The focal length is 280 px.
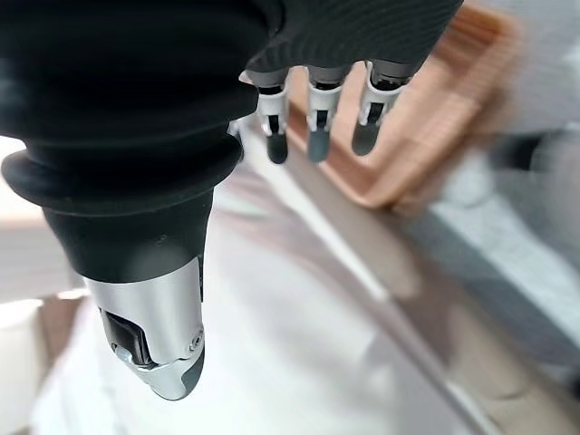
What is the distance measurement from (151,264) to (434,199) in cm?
67.9

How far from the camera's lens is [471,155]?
585mm

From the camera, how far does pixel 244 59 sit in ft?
0.204

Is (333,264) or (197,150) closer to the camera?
(197,150)

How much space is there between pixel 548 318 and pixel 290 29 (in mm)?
697

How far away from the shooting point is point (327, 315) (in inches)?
15.66

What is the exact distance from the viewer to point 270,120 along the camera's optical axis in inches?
5.85

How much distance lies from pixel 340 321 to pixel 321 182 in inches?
9.80

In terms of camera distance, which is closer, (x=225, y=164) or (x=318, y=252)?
(x=225, y=164)

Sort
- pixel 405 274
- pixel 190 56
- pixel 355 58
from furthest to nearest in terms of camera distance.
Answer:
pixel 405 274 → pixel 355 58 → pixel 190 56

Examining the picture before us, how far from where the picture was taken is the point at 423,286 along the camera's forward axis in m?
0.436

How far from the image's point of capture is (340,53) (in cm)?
9.2

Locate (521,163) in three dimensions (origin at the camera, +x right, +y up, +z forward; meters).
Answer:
(0.453, 0.126, 0.538)

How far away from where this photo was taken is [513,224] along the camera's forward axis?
0.549 m

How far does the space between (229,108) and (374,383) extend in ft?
1.262

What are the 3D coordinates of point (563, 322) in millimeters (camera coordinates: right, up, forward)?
(510, -164, 512)

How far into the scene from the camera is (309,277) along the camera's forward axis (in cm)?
43.2
